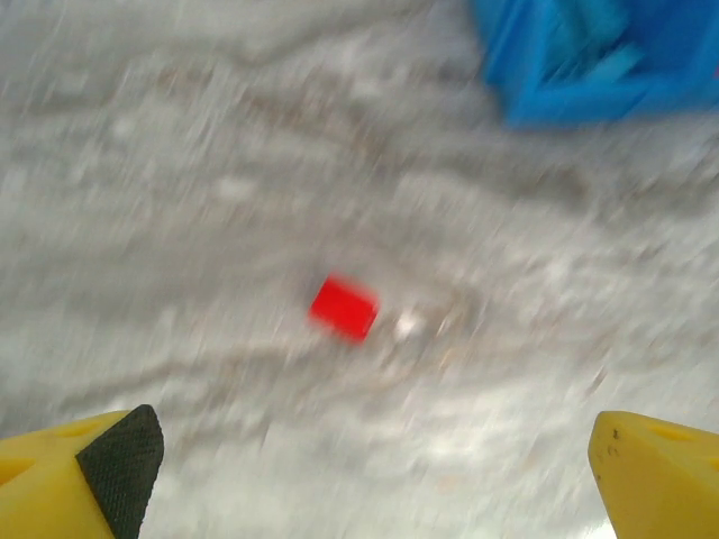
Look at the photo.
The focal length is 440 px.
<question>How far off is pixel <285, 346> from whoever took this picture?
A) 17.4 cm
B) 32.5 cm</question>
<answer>B</answer>
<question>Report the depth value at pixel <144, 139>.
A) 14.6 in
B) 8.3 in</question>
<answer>A</answer>
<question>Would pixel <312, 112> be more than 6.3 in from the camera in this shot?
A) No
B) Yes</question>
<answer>B</answer>
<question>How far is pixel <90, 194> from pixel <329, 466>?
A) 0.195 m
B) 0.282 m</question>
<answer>B</answer>
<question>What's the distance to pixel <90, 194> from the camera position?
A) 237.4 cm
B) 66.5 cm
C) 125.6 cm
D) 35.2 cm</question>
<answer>D</answer>
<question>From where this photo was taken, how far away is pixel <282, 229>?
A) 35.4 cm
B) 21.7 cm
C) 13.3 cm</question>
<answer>A</answer>
